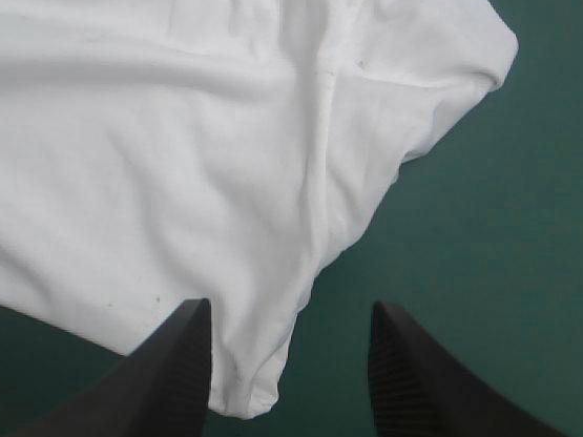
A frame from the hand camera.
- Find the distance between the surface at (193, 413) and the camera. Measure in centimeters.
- Depth: 10.6 cm.
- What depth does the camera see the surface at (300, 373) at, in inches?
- The depth is 11.9 in.
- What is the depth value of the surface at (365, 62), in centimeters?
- About 29.5 cm from the camera.
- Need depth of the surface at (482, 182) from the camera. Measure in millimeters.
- Estimated at 300 mm.
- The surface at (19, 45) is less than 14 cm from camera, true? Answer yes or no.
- No
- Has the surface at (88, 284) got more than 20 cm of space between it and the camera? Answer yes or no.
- Yes
